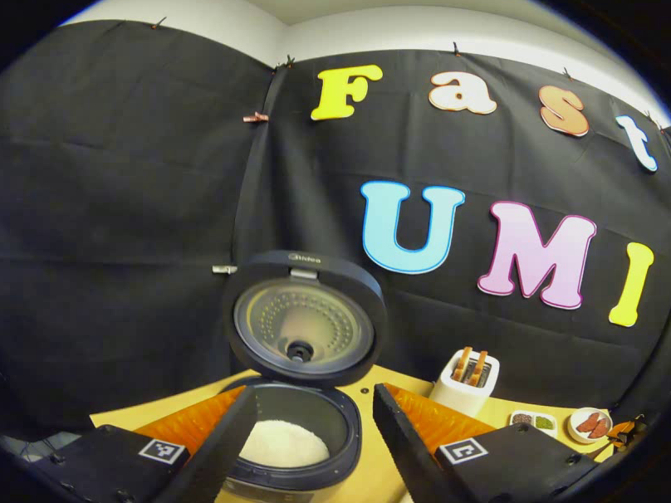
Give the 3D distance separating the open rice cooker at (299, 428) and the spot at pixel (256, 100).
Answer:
about 54.7 inches
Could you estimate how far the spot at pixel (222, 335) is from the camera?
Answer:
about 40.6 inches
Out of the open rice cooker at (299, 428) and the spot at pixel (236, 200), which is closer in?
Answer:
the open rice cooker at (299, 428)
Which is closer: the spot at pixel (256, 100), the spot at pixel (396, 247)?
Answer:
the spot at pixel (396, 247)
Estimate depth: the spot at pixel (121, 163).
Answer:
about 23.4 inches
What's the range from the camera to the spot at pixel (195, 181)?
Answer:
about 33.9 inches
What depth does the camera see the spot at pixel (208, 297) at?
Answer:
about 38.1 inches
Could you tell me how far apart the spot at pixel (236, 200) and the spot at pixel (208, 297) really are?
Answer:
about 18.6 inches
